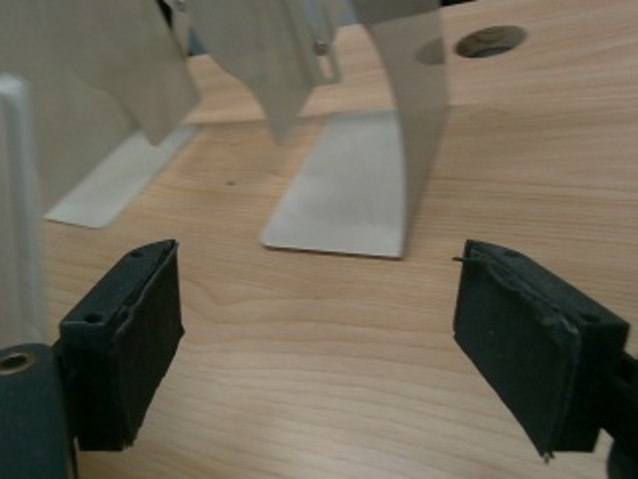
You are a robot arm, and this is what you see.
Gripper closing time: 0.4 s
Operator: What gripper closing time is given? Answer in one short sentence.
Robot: The gripper closing time is 0.4 s.
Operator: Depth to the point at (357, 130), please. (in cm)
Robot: 29.6 cm.
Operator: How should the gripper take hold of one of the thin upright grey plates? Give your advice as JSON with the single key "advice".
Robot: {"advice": "Line the jaws up on either side of the thin upright plate, then close gently so it doesn't bend or tip over."}
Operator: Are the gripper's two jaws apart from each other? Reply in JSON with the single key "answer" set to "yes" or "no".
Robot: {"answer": "yes"}
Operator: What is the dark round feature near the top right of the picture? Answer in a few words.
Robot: A round hole in the tabletop
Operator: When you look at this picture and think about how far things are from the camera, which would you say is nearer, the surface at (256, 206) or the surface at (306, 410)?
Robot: The surface at (306, 410).
